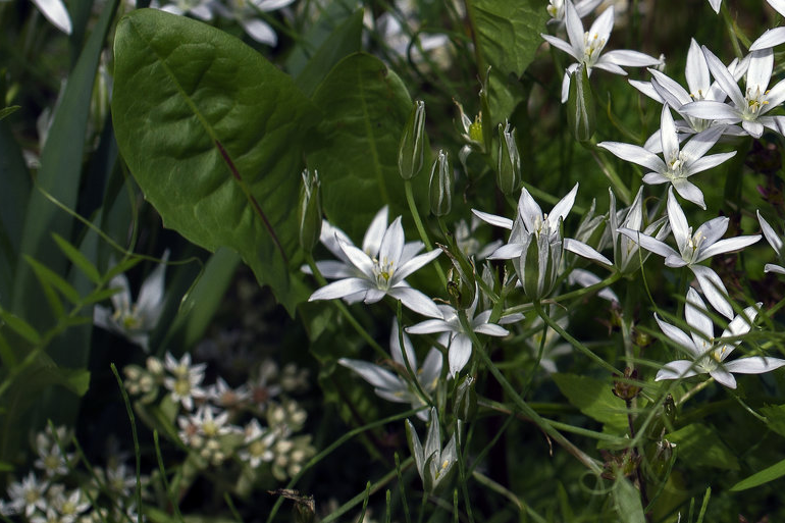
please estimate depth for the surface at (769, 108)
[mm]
approx. 432 millimeters
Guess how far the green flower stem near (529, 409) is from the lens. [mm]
approx. 416 millimeters
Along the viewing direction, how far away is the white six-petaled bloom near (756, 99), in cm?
approx. 43.1 centimeters
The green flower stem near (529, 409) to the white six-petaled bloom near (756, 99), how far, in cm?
approx. 10.9 centimeters
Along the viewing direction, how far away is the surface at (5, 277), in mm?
approx. 531 millimeters
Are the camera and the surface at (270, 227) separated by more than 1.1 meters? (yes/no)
no
